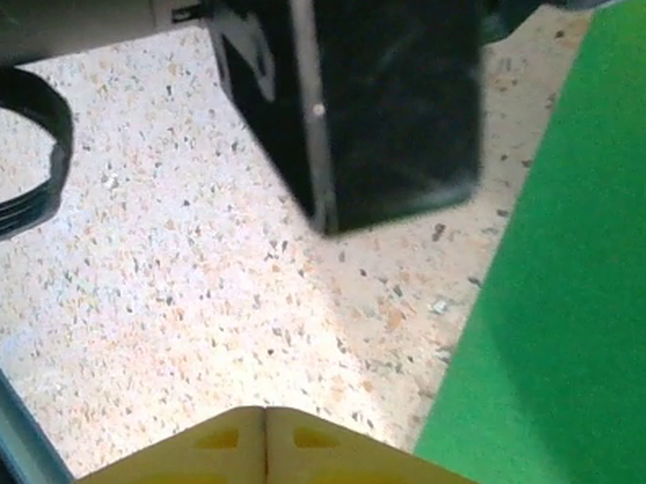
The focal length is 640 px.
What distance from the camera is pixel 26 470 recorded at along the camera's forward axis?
305mm

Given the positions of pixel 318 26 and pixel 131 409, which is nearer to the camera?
pixel 318 26

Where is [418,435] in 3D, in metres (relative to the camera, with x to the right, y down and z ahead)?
(0.022, 0.045, 0.154)

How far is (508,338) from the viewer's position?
136mm

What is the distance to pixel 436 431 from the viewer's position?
0.150 metres

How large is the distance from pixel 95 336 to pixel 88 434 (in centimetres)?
4.7

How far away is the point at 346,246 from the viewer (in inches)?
6.22

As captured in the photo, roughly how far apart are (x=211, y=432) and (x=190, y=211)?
122mm

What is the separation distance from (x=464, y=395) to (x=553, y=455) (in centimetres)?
2.1

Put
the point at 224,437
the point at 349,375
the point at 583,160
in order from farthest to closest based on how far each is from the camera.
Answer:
the point at 349,375, the point at 583,160, the point at 224,437

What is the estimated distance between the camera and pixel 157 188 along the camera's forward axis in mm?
205

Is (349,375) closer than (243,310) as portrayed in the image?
Yes

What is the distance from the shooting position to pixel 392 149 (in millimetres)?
35

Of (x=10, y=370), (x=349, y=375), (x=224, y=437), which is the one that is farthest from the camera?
(x=10, y=370)

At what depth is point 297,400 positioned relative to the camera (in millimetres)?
178

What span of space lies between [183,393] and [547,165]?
0.141 meters

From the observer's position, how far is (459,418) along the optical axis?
14.6 centimetres

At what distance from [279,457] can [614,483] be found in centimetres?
8.1

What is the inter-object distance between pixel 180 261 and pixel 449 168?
17.4 centimetres

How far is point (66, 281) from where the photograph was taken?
25.5 cm

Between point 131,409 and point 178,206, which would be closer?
point 178,206

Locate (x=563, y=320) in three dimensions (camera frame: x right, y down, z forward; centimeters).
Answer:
(4.6, 1.5, 12.8)

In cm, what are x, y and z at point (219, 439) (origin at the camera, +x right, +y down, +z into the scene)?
(-1.3, 2.5, 8.2)
